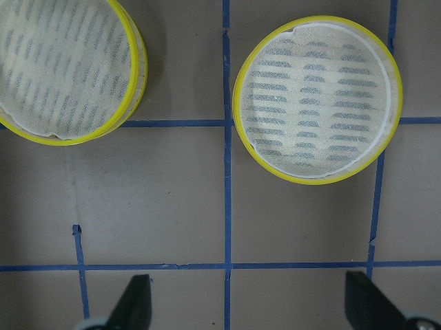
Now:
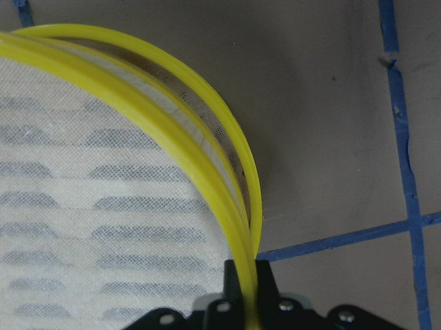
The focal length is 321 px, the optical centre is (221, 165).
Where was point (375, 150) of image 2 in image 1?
[212, 76]
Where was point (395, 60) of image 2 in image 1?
[226, 32]
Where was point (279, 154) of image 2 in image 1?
[163, 67]
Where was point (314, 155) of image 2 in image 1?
[181, 72]
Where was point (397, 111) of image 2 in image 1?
[225, 59]
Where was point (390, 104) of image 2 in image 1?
[222, 54]
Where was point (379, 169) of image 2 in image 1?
[212, 87]
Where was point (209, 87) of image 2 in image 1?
[129, 18]
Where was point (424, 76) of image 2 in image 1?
[240, 44]
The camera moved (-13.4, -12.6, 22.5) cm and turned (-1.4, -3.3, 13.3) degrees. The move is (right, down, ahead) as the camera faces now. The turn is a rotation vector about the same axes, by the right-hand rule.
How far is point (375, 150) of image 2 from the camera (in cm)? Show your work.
Match in image 1: (212, 76)
Lens distortion: small
Without the rotation = (212, 76) rotated by (1.4, 3.3, -13.3) degrees = (209, 70)
Parallax in x = 209 - 375 = -166 px
Pixels from centre = 209 - 221 = -12 px
Depth = (focal length * move right - pixels from centre * move ahead) / parallax = (321 * (-13.4) - (-12) * 22.5) / (-166) = (-4301.4 - (-270)) / (-166) = -4031.4 / (-166) = 24.3 cm
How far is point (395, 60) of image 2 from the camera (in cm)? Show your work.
Match in image 1: (226, 32)
Lens distortion: small
Without the rotation = (226, 32) rotated by (1.4, 3.3, -13.3) degrees = (213, 23)
Parallax in x = 213 - 395 = -182 px
Pixels from centre = 213 - 221 = -8 px
Depth = (focal length * move right - pixels from centre * move ahead) / parallax = (321 * (-13.4) - (-8) * 22.5) / (-182) = (-4301.4 - (-180)) / (-182) = -4121.4 / (-182) = 22.6 cm
